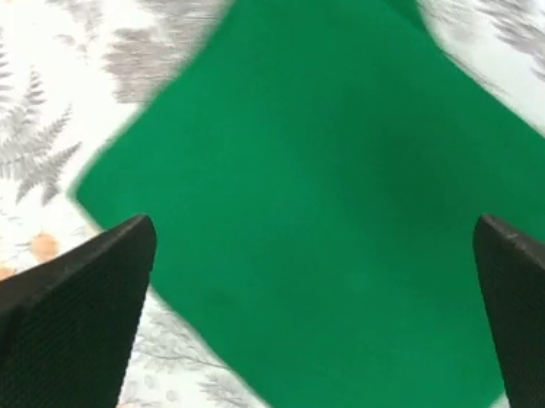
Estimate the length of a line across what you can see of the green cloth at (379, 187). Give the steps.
Actual size ≈ 20.6 cm
Endpoints: (215, 352), (480, 87)
Apparent size = √((480 - 215)² + (352 - 87)²) = 375 px
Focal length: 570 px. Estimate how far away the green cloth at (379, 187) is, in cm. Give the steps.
Distance from the camera = focal length · actual size / apparent size = 570 · 20.6 / 375 = 31.3 cm
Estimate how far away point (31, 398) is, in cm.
8.6
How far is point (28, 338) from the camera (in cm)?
8.6
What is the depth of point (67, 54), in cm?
35.1
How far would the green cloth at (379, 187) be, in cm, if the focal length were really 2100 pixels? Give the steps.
Distance from the camera = focal length · actual size / apparent size = 2100 · 20.6 / 375 = 115.4 cm
